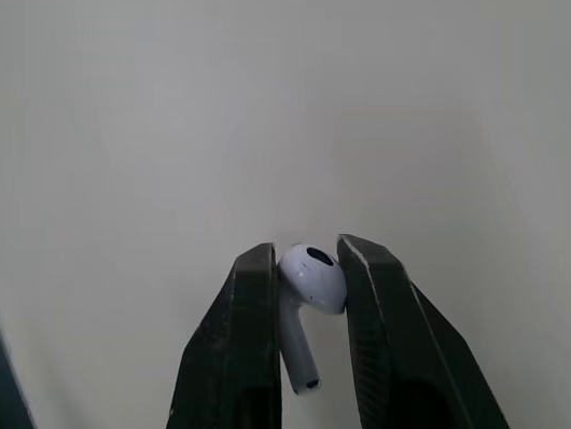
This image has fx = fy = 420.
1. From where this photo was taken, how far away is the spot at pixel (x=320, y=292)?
around 8.5 centimetres
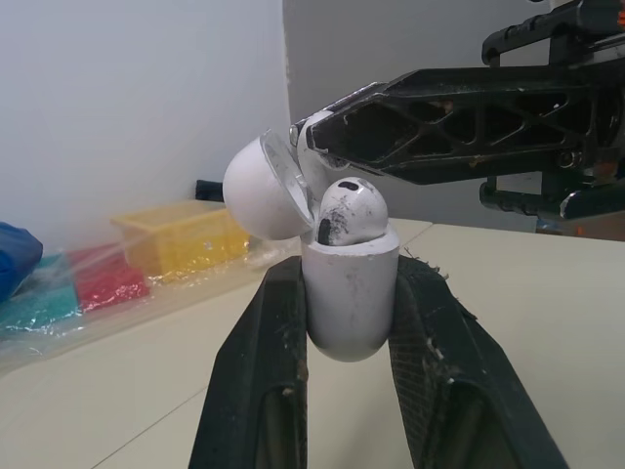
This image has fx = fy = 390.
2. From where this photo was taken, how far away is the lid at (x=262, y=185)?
around 7.3 centimetres
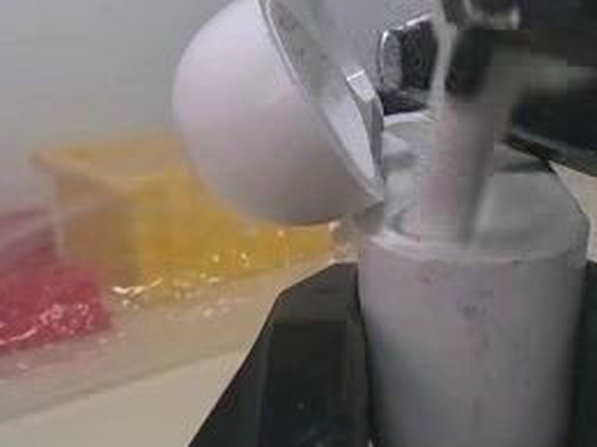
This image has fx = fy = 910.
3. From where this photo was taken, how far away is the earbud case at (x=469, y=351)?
around 7.4 centimetres
